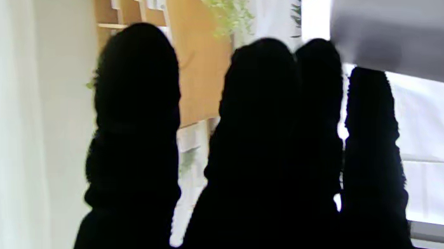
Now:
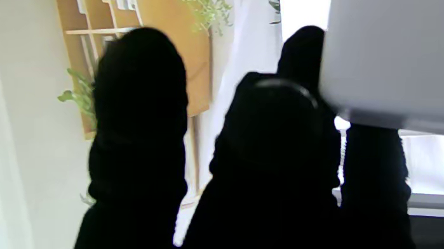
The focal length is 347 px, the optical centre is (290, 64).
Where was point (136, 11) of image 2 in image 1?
[164, 11]
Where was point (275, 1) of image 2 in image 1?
[297, 15]
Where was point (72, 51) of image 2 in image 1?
[102, 43]
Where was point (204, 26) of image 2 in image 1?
[226, 32]
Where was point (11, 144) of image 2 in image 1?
[39, 123]
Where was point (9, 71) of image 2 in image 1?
[44, 55]
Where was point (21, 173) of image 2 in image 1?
[46, 152]
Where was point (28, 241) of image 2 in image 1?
[45, 217]
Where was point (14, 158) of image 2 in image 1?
[41, 136]
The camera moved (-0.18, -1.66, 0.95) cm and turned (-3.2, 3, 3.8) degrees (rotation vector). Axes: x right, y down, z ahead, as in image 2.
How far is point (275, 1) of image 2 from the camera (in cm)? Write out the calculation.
Same point in image 1: (297, 15)
Lens distortion: small
Without the rotation = (297, 15) rotated by (3.2, -3, -3.8) degrees = (275, -5)
Parallax in y = -5 - 1 = -6 px, too small to triangulate
Depth ~ 93.9 cm
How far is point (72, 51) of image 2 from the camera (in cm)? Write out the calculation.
Same point in image 1: (102, 43)
Lens distortion: small
Without the rotation = (102, 43) rotated by (3.2, -3, -3.8) degrees = (75, 36)
Parallax in y = 36 - 51 = -15 px
Pixels from centre = 36 - 64 = -28 px
Depth = (focal length * move down - pixels from centre * move ahead) / parallax = (347 * (-1.66) - (-28) * 0.95) / (-15) = (-576.02 - (-26.6)) / (-15) = -549.42 / (-15) = 36.6 cm
